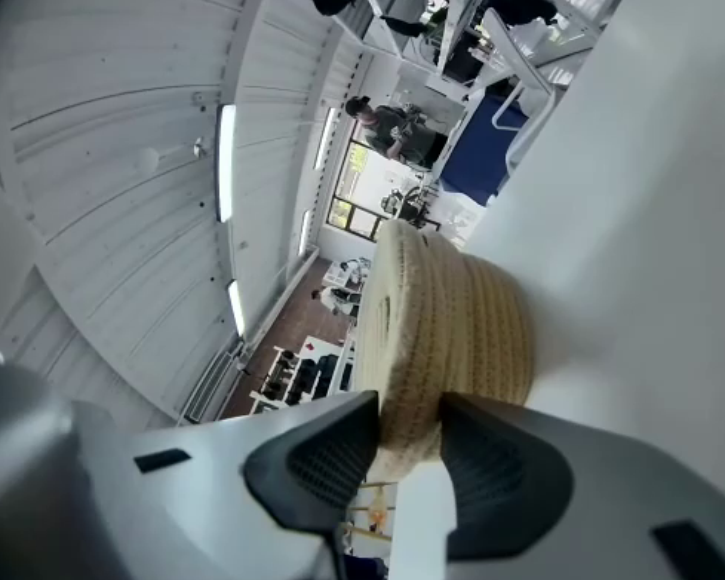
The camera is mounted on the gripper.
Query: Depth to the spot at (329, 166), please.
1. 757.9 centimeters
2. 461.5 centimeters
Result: 2.
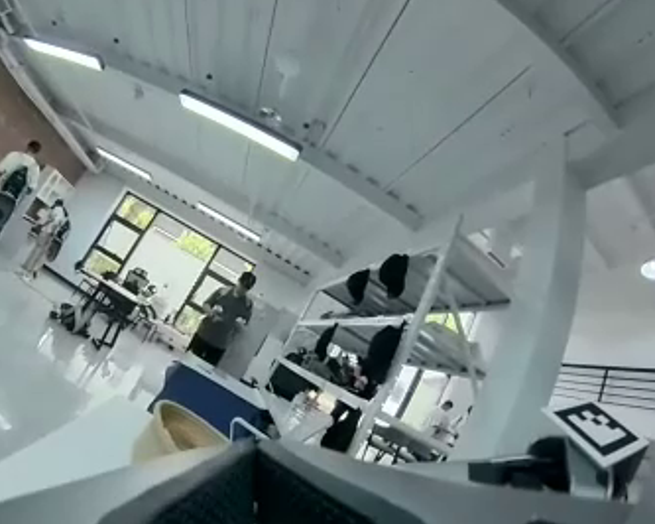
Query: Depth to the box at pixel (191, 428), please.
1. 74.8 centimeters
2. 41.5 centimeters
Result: 2.
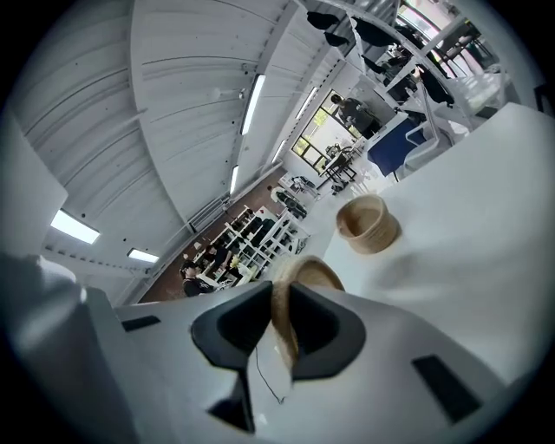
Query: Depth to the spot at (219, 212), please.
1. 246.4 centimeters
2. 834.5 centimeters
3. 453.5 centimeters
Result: 3.
